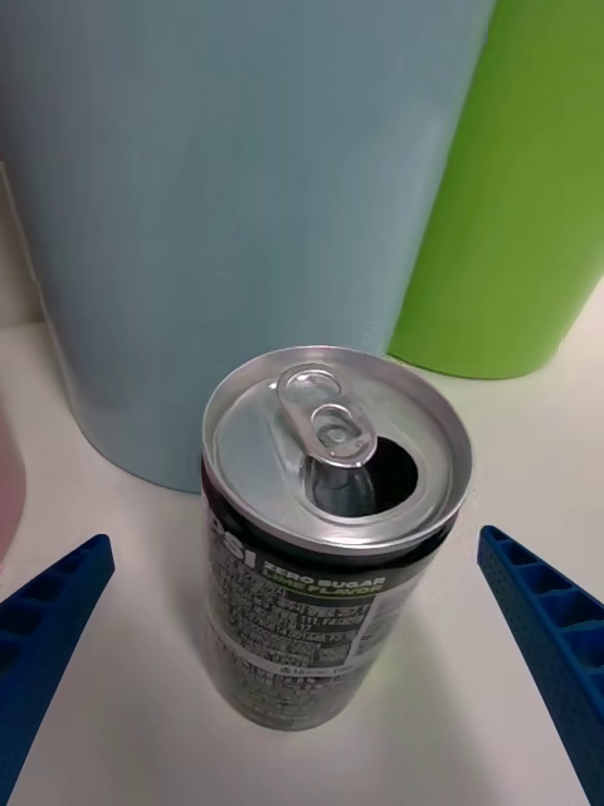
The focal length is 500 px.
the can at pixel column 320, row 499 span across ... 4.4 cm
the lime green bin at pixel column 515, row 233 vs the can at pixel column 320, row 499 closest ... The can
